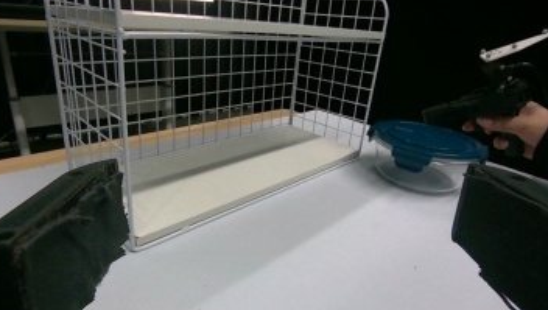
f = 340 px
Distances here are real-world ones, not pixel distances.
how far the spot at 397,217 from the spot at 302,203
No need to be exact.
~114 mm.
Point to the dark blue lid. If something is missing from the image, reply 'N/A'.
424,142
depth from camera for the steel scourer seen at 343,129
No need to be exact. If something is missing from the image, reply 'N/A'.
N/A
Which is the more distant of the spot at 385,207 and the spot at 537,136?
The spot at 537,136.
